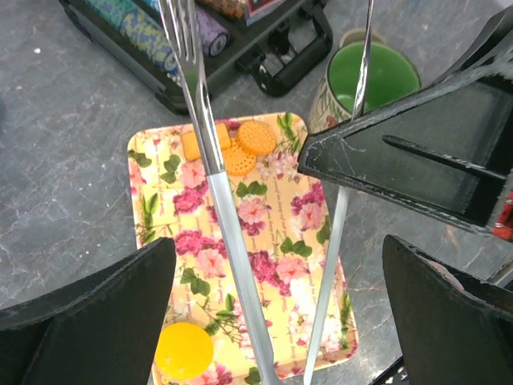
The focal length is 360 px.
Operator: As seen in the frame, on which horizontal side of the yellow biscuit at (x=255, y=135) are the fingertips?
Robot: right
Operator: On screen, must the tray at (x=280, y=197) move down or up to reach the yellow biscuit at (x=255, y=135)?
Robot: up
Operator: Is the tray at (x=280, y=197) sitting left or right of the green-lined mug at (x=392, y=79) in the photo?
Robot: left
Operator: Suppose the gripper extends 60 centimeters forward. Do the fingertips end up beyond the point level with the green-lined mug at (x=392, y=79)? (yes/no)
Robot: yes
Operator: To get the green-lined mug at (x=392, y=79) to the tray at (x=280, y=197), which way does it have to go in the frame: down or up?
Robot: down
